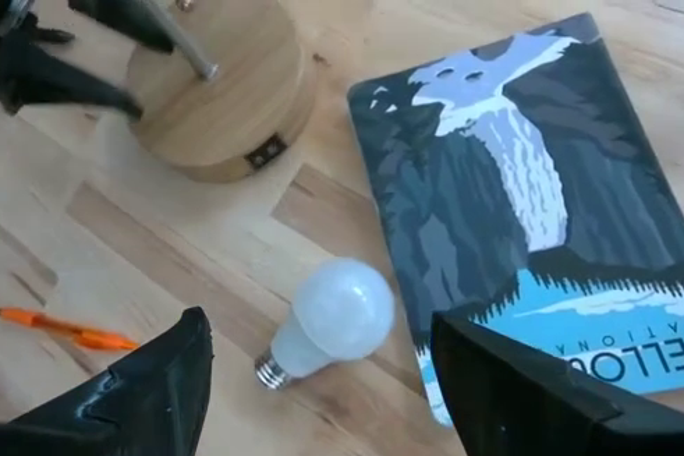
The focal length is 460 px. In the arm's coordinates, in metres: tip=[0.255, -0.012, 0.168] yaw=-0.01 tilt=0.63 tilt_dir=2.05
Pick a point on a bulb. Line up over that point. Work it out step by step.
Bulb: pixel (319, 335)
Spot straight below the gripper: (388, 334)
Gap right in the image: about -0.034 m
Gap up in the image: about 0.000 m
Image right, in the arm's axes = (cos(yaw), sin(yaw)) = (cos(-0.01), sin(-0.01)) = (1.000, -0.010)
Image up, in the arm's axes = (-sin(yaw), cos(yaw)) = (0.010, 1.000)
Move = gap right * image right + gap up * image up = -0.034 * (1.000, -0.010) + 0.000 * (0.010, 1.000) = (-0.034, 0.000) m
Target = tip + move = (0.255, -0.012) + (-0.034, 0.000) = (0.221, -0.012) m
Distance to move = sqrt((-0.034)^2 + 0.000^2) = 0.034 m
Lined up already (within 0.02 m)? 0.034 >= 0.02, so no
